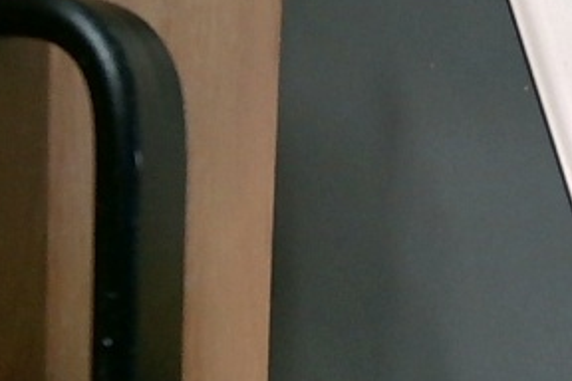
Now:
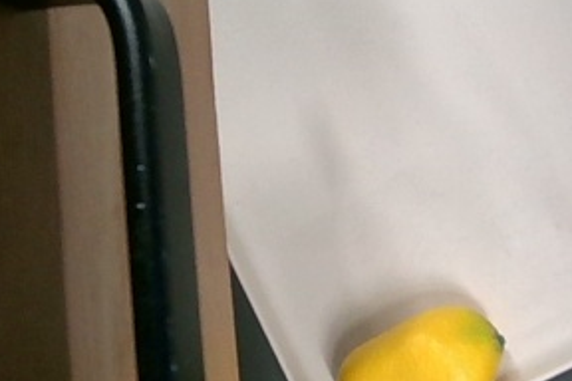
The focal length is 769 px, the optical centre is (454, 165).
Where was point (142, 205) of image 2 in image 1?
moved
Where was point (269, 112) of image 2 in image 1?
out of view
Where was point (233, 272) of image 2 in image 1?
out of view
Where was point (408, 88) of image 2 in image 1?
out of view
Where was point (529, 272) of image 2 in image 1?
out of view
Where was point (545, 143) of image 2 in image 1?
out of view
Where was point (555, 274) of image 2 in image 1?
out of view
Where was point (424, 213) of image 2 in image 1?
out of view
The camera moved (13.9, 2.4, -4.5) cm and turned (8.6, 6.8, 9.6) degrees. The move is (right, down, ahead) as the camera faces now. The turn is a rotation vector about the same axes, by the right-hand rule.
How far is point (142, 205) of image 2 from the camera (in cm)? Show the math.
Same point in image 1: it moved, so can't triangulate
Depth by eye ~ 12.5 cm
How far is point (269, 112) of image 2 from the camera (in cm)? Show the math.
Same point in image 1: out of view, so can't triangulate
Depth by eye ~ 40.0 cm
